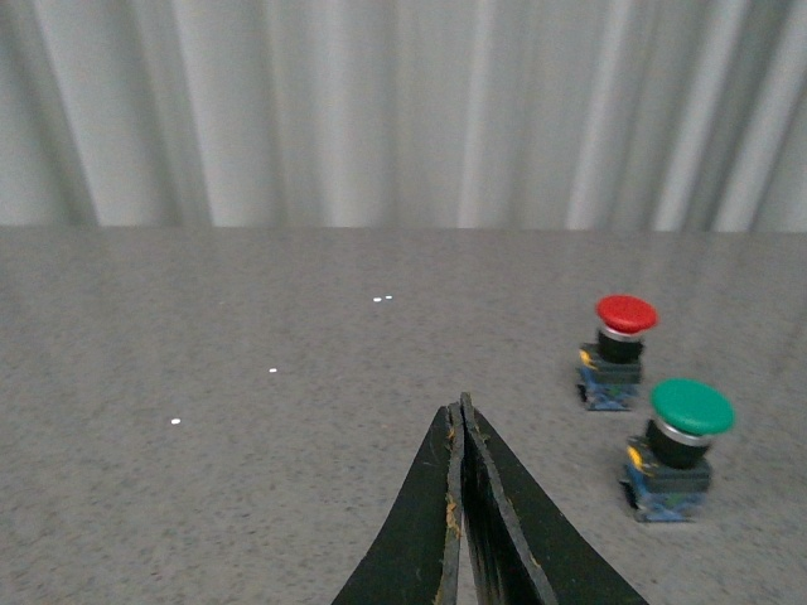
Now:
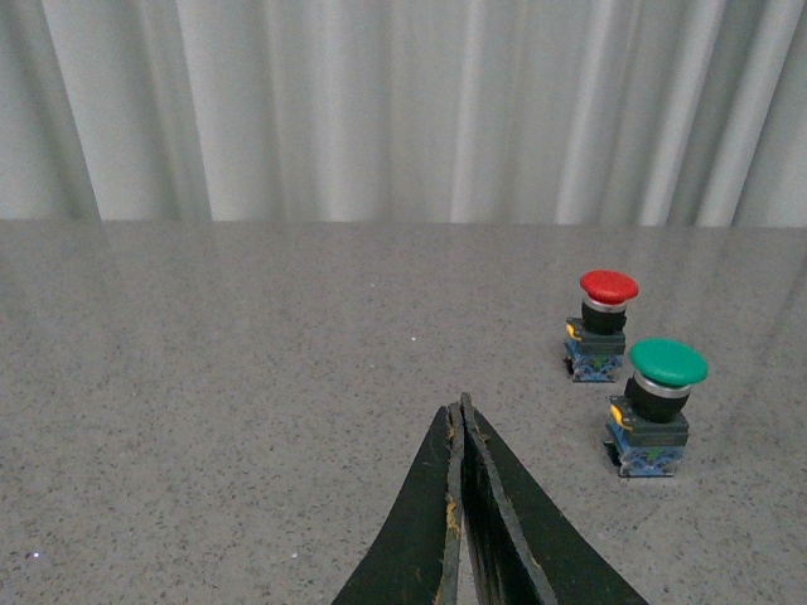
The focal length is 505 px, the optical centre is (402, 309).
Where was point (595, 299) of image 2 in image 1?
[612, 328]
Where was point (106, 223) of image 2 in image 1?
[105, 230]
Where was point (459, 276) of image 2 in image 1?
[467, 289]
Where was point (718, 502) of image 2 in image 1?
[742, 552]
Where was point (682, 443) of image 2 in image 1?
[704, 488]
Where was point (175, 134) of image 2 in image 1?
[175, 138]
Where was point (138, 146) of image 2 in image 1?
[136, 151]
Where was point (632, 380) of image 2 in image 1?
[652, 423]
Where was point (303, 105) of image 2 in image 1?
[305, 108]
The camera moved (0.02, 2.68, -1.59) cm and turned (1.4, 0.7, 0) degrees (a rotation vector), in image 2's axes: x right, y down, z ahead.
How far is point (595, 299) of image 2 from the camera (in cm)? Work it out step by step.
In image 1: (612, 328)
Lens distortion: small
With the camera's turn undone = (612, 328) rotated by (-1.4, -0.7, 0) degrees = (605, 340)
Parallax in y = 340 − 299 = 41 px
Pixels from centre = 340 − 309 = 31 px
Depth = (focal length × move down − pixels from centre × move ahead) ÷ parallax = (505 × 2.68 − 31 × (-1.59)) ÷ 41 = (1353.4 − (-49.29)) ÷ 41 = 1402.69 ÷ 41 = 34.2 cm
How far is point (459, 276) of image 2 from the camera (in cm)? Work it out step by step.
In image 1: (467, 289)
Lens distortion: small
With the camera's turn undone = (467, 289) rotated by (-1.4, -0.7, 0) degrees = (461, 301)
Parallax in y = 301 − 276 = 25 px
Pixels from centre = 301 − 309 = -8 px
Depth = (focal length × move down − pixels from centre × move ahead) ÷ parallax = (505 × 2.68 − (-8) × (-1.59)) ÷ 25 = (1353.4 − 12.72) ÷ 25 = 1340.68 ÷ 25 = 53.6 cm
